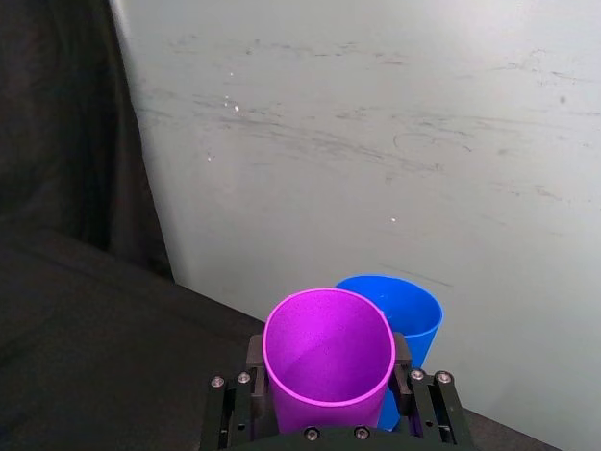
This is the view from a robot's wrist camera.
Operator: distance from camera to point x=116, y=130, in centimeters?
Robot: That's 79.7 cm.
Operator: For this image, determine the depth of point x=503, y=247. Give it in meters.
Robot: Approximately 0.534 m.
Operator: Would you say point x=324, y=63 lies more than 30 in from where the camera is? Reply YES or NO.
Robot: NO.
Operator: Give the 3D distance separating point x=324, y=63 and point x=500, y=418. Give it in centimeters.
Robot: About 66.9 cm, straight-line.
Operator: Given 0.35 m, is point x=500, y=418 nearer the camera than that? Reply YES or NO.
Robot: NO.
